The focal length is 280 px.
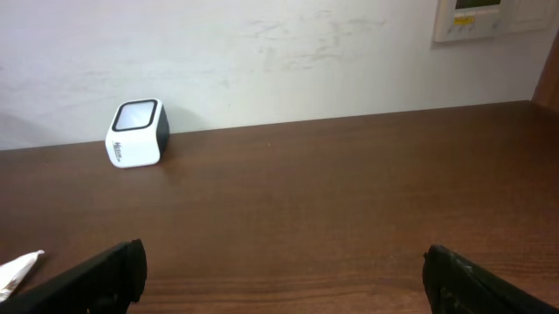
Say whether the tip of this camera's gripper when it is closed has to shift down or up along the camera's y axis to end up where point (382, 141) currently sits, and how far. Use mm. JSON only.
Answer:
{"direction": "up", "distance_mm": 61}

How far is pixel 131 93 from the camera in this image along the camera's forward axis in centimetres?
59.2

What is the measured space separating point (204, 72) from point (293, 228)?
38.1 cm

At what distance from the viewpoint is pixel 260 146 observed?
0.542 metres

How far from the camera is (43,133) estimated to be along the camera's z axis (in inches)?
24.93

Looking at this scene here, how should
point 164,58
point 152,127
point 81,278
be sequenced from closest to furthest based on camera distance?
point 81,278 < point 152,127 < point 164,58

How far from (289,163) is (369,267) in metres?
0.228

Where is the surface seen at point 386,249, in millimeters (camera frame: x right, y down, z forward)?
(117, 101, 302)

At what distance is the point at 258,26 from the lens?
0.531m

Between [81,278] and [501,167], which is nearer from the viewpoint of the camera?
[81,278]

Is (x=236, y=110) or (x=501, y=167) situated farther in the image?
(x=236, y=110)

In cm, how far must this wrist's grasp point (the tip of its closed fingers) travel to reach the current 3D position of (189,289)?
23.1

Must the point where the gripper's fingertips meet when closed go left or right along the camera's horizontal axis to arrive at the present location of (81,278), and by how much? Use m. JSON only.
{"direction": "left", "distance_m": 0.048}

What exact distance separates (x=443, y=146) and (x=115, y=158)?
1.879ft

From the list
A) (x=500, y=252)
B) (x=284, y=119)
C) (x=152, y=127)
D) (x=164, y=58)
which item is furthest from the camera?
(x=284, y=119)

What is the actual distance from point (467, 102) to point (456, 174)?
294mm

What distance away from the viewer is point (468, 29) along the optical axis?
0.526 meters

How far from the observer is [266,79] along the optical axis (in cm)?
58.2

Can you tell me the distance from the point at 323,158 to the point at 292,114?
0.575 ft

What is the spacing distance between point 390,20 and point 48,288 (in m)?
0.606

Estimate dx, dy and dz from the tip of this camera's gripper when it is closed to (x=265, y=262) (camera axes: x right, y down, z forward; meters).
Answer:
(-0.013, 0.080, 0.210)

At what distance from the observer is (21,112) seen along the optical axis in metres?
0.609

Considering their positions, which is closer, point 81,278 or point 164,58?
point 81,278

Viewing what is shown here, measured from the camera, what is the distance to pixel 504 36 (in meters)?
0.542

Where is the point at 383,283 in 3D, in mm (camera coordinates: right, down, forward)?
(101, 122, 268)

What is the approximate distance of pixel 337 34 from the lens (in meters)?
0.540

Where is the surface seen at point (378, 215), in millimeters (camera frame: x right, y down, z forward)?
(126, 73, 350)
